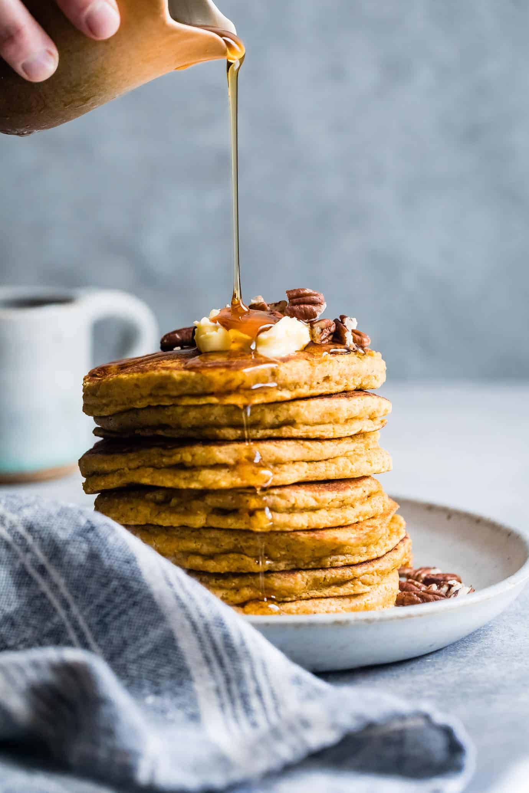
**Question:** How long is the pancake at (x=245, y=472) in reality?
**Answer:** Along its longest axis, the pancake at (x=245, y=472) measures 10.0 centimetres.

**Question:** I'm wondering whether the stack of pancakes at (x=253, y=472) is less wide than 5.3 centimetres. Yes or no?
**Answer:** no

